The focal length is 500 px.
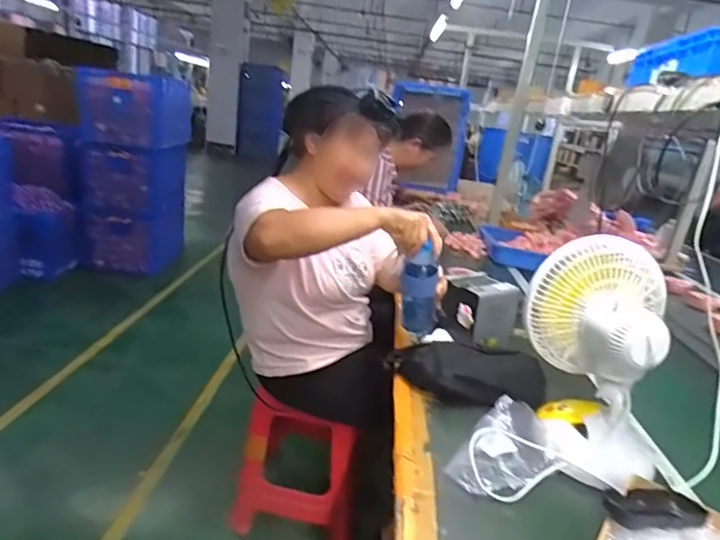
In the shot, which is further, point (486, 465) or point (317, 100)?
point (317, 100)

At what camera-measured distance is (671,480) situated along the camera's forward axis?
74.2 centimetres

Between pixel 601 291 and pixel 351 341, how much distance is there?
2.106 ft

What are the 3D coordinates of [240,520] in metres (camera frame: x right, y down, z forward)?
(-0.316, 0.662, 1.326)

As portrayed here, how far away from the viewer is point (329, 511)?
130.4 centimetres

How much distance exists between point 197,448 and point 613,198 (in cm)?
192.3

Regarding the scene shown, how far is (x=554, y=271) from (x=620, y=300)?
0.096 m

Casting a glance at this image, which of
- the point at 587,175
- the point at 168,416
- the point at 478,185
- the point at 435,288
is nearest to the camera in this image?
the point at 435,288

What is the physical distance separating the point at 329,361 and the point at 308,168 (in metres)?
0.460

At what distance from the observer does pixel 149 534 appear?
4.206ft

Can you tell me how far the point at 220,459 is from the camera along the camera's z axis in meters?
1.459

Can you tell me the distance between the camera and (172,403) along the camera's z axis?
6.298 feet

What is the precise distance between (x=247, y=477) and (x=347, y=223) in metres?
0.801

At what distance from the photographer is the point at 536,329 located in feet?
2.501

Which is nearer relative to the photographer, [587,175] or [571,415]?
[571,415]

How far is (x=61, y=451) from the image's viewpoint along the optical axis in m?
1.619

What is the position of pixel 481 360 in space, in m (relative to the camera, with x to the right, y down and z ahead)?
(0.223, 0.166, 0.922)

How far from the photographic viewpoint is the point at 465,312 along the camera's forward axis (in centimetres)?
103.7

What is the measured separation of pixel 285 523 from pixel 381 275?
28.12 inches

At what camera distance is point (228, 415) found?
63.57 inches

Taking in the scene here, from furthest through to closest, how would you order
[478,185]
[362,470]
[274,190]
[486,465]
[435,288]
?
1. [478,185]
2. [362,470]
3. [274,190]
4. [435,288]
5. [486,465]

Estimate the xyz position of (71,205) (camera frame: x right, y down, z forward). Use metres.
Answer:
(-1.464, -0.329, 2.542)

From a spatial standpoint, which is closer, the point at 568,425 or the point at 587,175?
the point at 568,425
